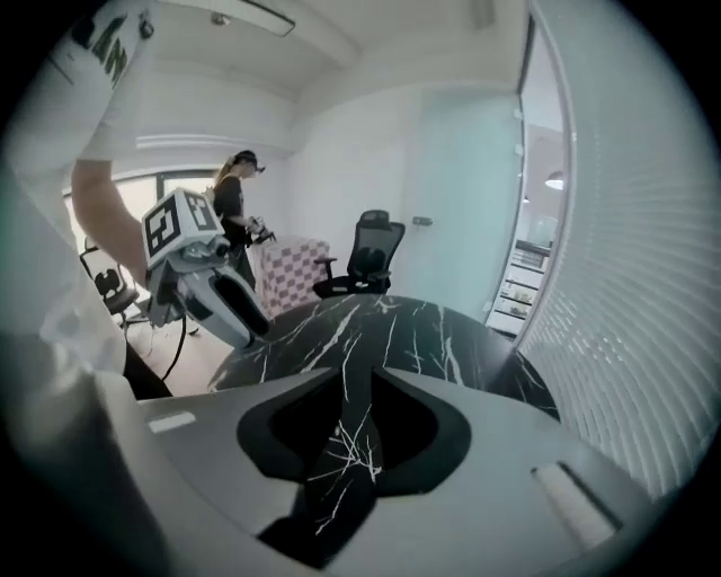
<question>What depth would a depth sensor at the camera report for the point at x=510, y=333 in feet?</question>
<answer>about 5.4ft</answer>
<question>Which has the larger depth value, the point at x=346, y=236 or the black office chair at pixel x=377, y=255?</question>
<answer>the point at x=346, y=236</answer>
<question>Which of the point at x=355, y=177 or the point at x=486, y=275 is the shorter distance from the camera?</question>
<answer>the point at x=486, y=275</answer>
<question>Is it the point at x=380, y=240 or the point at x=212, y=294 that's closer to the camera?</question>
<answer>the point at x=212, y=294</answer>
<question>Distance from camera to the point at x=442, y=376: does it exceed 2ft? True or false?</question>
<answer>false</answer>
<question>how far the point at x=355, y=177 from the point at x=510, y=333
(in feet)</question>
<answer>about 8.9ft</answer>
